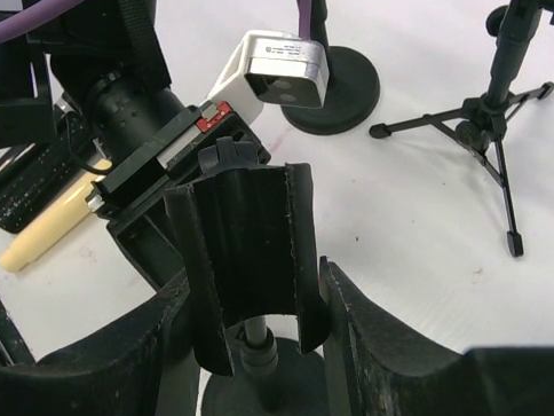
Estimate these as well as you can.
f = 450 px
(1) How far does the camera sit from pixel (448, 61)? I need it in centimetres.
Solution: 48.3 cm.
(2) How far does the camera sit from pixel (49, 169)? I need it in centimetres.
Solution: 51.0 cm.
(3) How far does the camera sit from pixel (449, 315)? I need it in centimetres.
Solution: 38.1 cm.
(4) How far does the camera sit from pixel (495, 241)? I need it in centimetres.
Solution: 39.6 cm.
(5) How far does the camera sit from pixel (191, 225)? I need it in centimetres.
Solution: 10.9 cm.
(6) How far does the camera sit from pixel (358, 75)? I need it in centimetres.
Solution: 48.4 cm.
(7) Checking: how far is pixel (10, 335) from my camera right now? I need it in centimetres.
Solution: 47.6 cm.
(8) how far between pixel (448, 61) and pixel (358, 75)
I need it in centimetres.
Solution: 9.8 cm.
